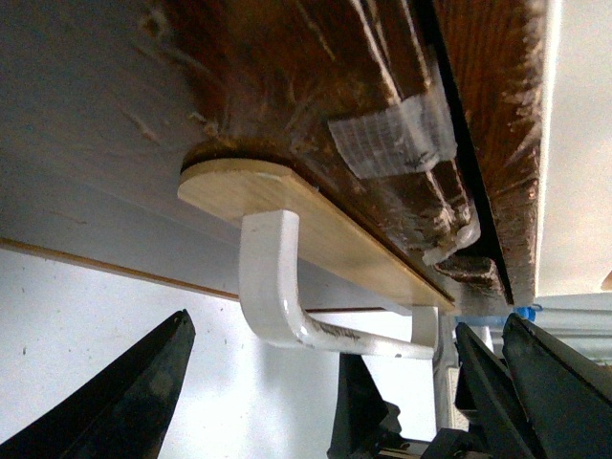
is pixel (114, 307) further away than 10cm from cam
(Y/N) Y
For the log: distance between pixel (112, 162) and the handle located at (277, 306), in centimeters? about 5cm
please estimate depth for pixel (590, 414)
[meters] about 0.07m
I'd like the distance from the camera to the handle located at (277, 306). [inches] about 3in
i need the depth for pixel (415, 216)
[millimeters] about 93mm
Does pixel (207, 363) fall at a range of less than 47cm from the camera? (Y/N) Y
